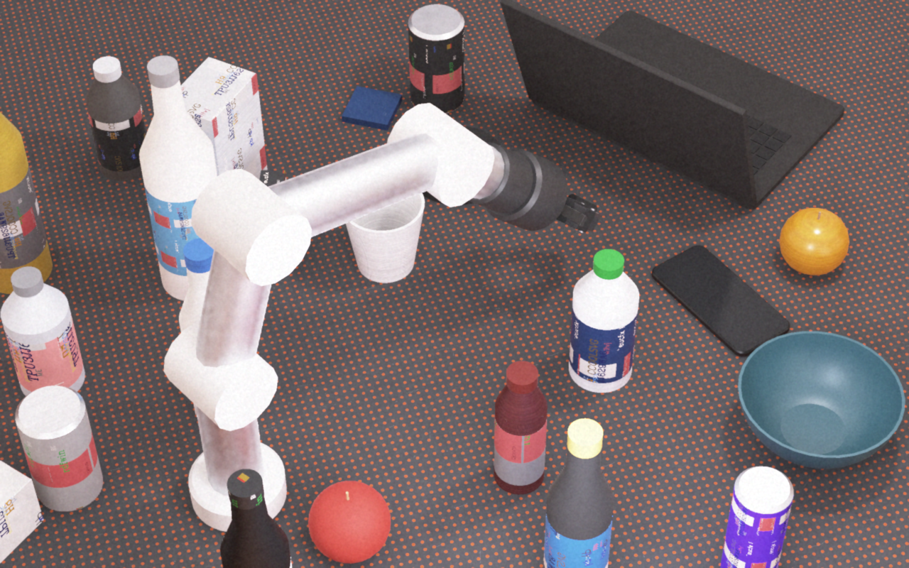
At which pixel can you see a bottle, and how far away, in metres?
(579, 504), 1.574 metres

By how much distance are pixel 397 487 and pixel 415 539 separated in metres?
0.066

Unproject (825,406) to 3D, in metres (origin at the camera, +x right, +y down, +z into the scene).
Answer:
(0.382, 0.126, 1.847)

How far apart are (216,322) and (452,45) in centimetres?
63.3

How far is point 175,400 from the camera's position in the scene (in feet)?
6.115

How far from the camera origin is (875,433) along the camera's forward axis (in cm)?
180.2

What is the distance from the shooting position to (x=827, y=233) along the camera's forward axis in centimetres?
193.5

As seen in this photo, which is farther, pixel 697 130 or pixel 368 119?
pixel 368 119

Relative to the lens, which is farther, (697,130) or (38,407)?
(697,130)

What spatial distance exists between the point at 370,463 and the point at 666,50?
0.726 m

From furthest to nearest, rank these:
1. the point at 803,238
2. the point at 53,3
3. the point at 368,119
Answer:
the point at 53,3
the point at 368,119
the point at 803,238

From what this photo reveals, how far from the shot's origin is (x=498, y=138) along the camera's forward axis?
7.022ft

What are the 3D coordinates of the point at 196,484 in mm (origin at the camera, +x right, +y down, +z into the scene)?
(-251, 195, 1745)

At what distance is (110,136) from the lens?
2.043m

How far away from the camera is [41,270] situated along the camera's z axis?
6.462 ft

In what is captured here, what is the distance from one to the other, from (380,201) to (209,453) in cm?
29.1

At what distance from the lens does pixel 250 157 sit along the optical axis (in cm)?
203.5

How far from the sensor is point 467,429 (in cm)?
183.5
